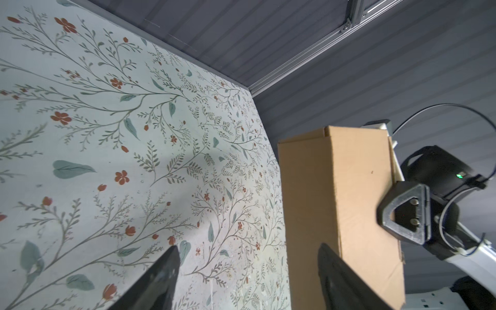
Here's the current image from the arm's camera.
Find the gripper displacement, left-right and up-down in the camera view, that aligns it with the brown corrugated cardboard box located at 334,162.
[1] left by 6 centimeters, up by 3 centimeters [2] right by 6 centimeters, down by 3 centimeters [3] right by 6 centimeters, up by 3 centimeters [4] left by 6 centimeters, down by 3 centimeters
[3]

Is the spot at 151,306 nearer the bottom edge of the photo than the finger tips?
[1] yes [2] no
[1]

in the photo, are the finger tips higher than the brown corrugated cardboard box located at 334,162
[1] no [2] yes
[1]

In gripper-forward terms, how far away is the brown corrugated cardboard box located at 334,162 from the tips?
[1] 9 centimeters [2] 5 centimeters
[2]

